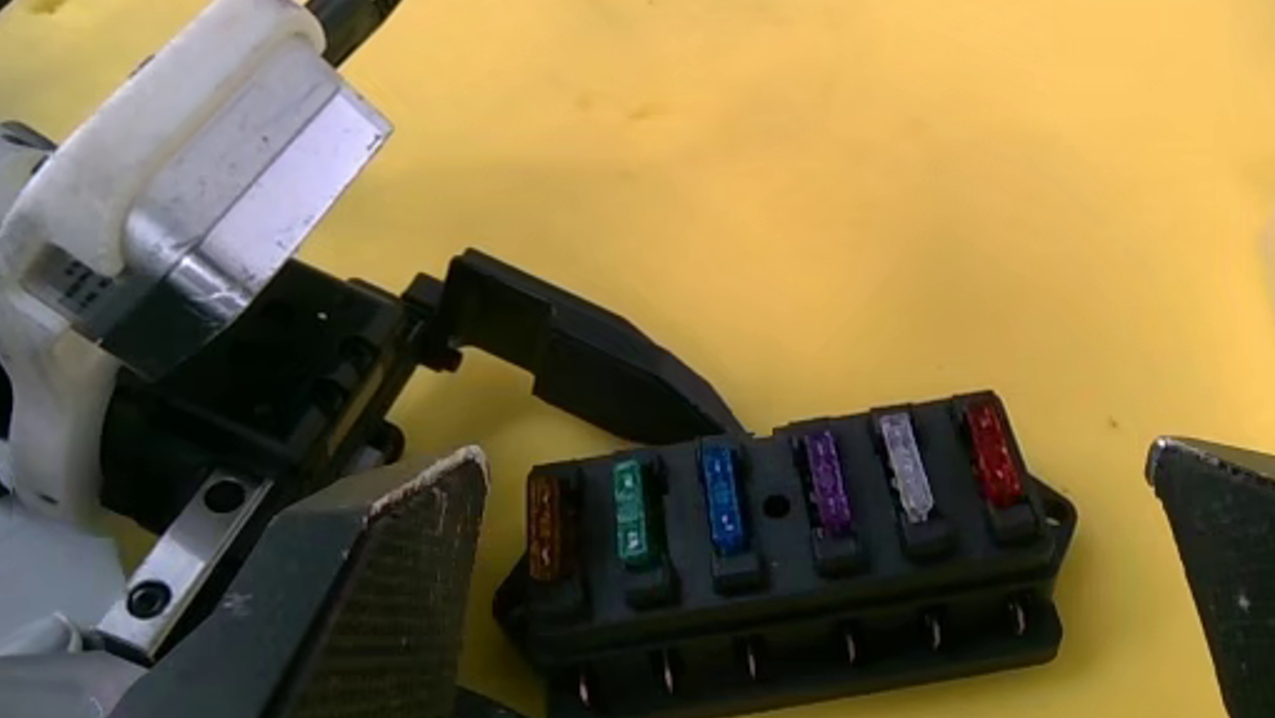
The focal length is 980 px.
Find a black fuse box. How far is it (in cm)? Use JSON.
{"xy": [841, 556], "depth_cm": 16.4}
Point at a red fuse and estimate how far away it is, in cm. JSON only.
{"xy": [996, 464], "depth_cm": 17.2}
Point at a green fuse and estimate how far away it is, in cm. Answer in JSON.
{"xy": [636, 544], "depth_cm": 16.9}
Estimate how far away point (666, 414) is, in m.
0.20
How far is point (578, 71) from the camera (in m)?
0.30
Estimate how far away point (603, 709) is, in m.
0.17
